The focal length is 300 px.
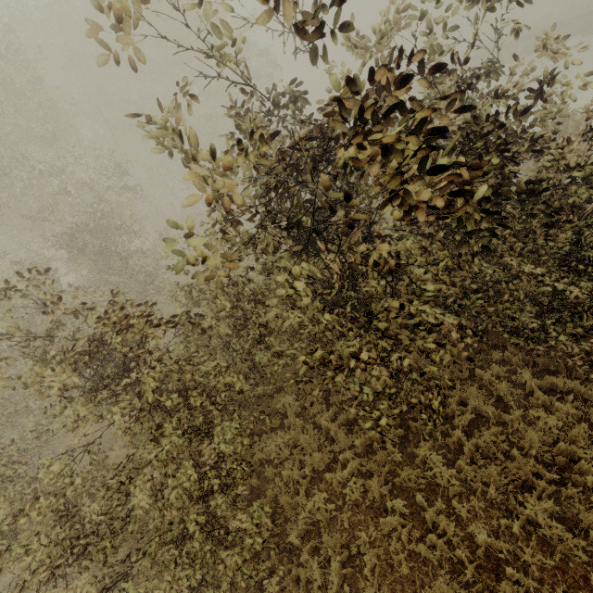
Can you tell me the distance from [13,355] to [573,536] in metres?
13.7

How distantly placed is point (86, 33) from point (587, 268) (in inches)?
276

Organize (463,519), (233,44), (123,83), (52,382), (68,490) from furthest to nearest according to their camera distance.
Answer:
(123,83), (463,519), (52,382), (68,490), (233,44)

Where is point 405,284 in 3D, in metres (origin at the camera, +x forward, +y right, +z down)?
(3.76, 1.38, -0.15)

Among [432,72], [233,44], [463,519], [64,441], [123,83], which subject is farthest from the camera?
[123,83]

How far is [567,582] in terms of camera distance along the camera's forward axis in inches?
163

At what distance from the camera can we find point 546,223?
3994 millimetres

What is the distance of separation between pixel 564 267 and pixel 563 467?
11.2 ft

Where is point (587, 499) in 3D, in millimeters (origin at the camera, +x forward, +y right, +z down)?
(4652, 4572, 3191)

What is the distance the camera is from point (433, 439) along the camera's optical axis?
612cm

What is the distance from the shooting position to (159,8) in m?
19.4

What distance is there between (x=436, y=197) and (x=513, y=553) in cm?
569

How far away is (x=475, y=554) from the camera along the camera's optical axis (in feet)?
15.3

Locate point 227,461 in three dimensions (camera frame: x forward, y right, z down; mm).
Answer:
(4625, -1077, 2580)

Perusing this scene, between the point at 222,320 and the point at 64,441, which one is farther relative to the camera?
the point at 64,441

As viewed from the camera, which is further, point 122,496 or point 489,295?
point 489,295

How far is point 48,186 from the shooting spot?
36.3ft

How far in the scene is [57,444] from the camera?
366 inches

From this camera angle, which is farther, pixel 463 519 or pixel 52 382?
pixel 463 519

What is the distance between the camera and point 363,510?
18.5 ft

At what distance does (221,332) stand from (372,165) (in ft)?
13.5

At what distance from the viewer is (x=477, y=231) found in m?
3.62
